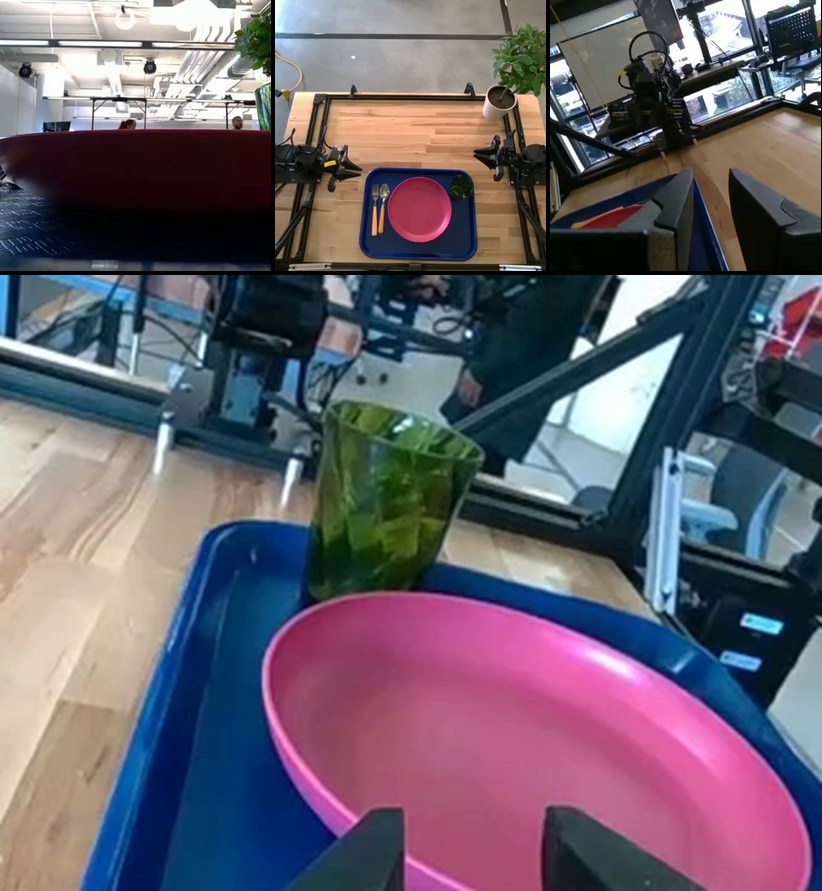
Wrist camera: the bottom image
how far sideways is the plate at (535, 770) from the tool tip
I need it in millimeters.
52 to the right

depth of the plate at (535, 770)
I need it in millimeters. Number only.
413

